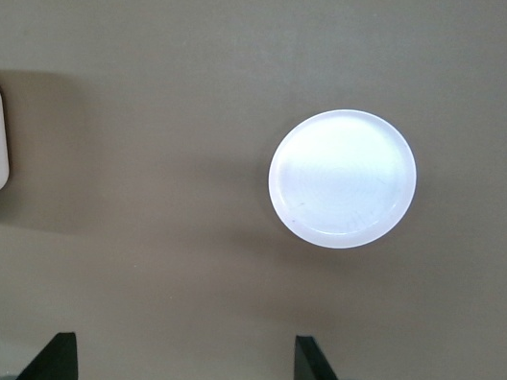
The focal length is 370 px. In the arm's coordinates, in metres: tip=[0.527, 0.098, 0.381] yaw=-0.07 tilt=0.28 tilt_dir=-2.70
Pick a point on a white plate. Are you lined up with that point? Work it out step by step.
White plate: pixel (342, 174)
Spot straight below the gripper: (268, 184)
Gap right in the picture ≈ 0.099 m
Gap up in the picture ≈ 0.018 m
Picture right, in the arm's axes = (cos(yaw), sin(yaw)) = (cos(-0.07), sin(-0.07)) = (0.998, -0.070)
Picture up, in the arm's axes = (-sin(yaw), cos(yaw)) = (0.070, 0.998)
Move = gap right · picture right + gap up · picture up = 0.099 · (0.998, -0.070) + 0.018 · (0.070, 0.998) = (0.100, 0.011) m
Goal = tip + move = (0.527, 0.098) + (0.100, 0.011) = (0.627, 0.109) m
Length of the move = √(0.100² + 0.011²) = 0.101 m
Lined up (within 0.02 m)? 0.101 ≥ 0.02, so no
